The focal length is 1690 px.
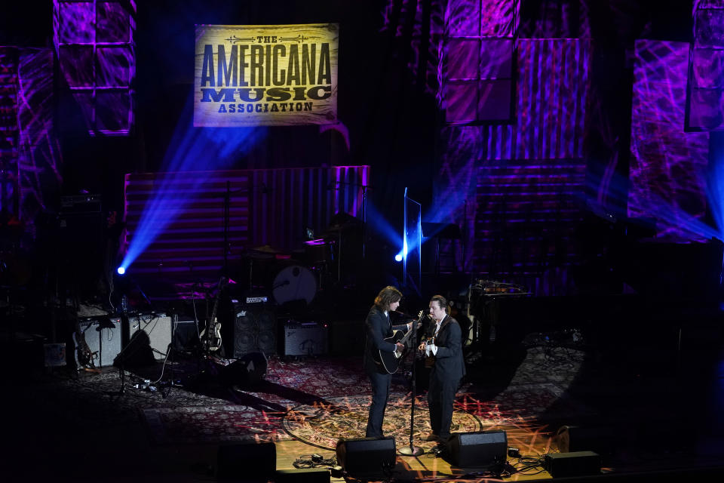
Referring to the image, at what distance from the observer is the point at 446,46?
1131 inches

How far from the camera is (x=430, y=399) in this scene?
17703 millimetres

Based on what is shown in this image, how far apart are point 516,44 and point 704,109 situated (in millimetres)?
3719

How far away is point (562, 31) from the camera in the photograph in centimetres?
2928

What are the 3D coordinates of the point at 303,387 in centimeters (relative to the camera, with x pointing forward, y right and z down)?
(2186, -76, 189)

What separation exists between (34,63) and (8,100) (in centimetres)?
75

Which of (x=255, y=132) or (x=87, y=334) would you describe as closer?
(x=87, y=334)

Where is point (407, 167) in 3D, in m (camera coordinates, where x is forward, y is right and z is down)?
(29.31, 0.79, -1.29)

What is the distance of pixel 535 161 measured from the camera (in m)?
29.8

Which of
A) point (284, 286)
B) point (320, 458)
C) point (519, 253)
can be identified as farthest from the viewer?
point (519, 253)

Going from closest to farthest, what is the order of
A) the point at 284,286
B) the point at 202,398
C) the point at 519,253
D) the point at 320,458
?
the point at 320,458
the point at 202,398
the point at 284,286
the point at 519,253

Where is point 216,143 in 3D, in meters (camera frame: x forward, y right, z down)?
(28.98, -2.49, -1.69)

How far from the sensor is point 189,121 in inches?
1129

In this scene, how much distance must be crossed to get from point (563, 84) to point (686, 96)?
2.23m

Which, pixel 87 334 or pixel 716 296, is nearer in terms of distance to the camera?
pixel 87 334

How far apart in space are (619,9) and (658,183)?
328cm

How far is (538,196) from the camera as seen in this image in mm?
30000

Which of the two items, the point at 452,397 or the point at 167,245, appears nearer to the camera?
the point at 452,397

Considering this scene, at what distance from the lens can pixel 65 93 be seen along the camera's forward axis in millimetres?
27937

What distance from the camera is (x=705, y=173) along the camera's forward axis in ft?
101

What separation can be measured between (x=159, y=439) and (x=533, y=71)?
13.7m

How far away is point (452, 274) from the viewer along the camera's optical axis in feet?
93.0

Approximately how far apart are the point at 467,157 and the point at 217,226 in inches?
177
